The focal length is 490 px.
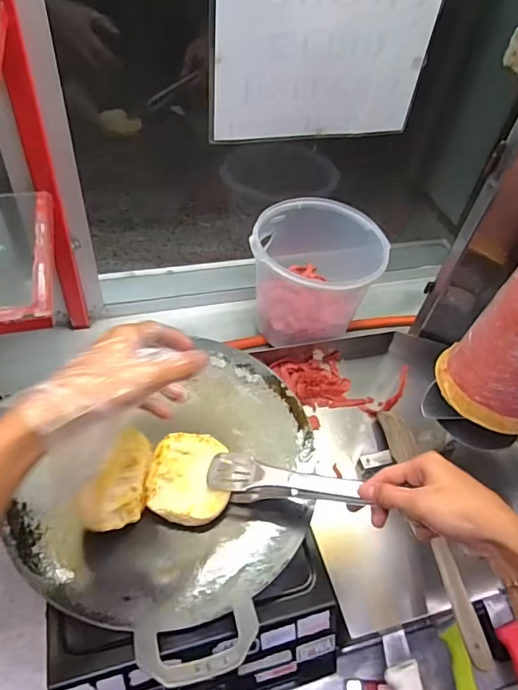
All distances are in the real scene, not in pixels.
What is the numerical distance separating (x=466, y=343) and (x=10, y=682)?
62.2 centimetres

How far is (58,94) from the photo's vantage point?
23.08 inches

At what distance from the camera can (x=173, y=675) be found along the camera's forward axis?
0.408 metres

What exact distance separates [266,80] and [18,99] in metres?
0.304

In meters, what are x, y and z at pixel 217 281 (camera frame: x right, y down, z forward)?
(-0.076, -0.118, 0.897)

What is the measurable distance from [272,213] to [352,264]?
159 mm

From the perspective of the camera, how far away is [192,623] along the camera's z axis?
17.20 inches

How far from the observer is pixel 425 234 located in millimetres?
1134

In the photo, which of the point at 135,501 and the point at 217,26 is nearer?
the point at 135,501

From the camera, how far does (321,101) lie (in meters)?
0.682

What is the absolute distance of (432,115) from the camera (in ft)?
3.336

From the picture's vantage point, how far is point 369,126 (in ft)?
2.368

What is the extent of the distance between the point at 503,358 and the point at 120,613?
1.476 ft

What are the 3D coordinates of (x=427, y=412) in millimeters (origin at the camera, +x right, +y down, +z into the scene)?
(213, 86, 614)

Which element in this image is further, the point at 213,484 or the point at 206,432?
the point at 206,432

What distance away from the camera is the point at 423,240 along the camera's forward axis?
3.684 feet

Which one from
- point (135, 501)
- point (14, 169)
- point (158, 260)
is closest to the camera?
point (135, 501)

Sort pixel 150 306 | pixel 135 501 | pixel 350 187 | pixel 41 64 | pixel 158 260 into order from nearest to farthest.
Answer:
1. pixel 135 501
2. pixel 41 64
3. pixel 150 306
4. pixel 350 187
5. pixel 158 260

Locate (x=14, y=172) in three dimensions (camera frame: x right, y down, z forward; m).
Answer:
(-0.320, -0.225, 0.636)

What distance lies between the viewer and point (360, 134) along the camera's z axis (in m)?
0.731

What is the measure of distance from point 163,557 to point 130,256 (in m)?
2.144

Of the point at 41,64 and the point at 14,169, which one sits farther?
the point at 14,169

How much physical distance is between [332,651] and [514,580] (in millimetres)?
220
